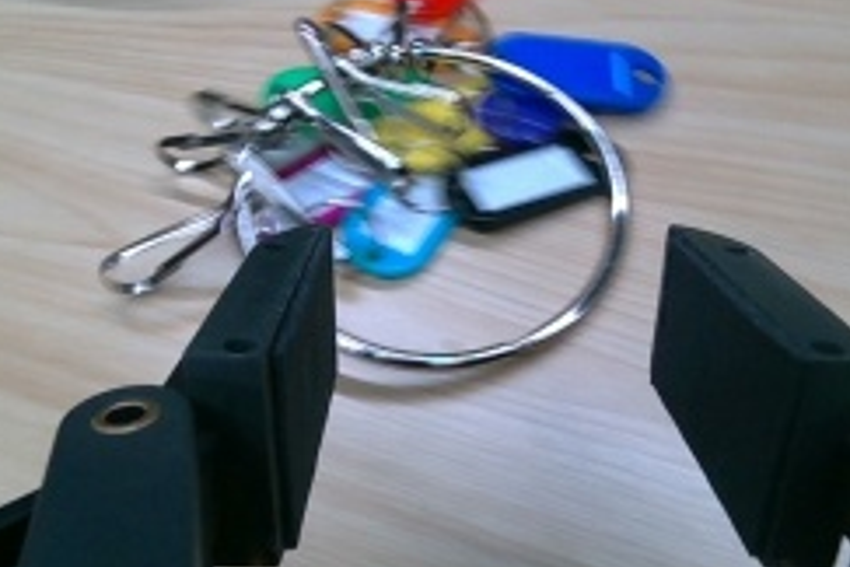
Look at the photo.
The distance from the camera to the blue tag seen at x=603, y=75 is 19.9cm.
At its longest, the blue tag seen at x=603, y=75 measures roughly 3.9cm.
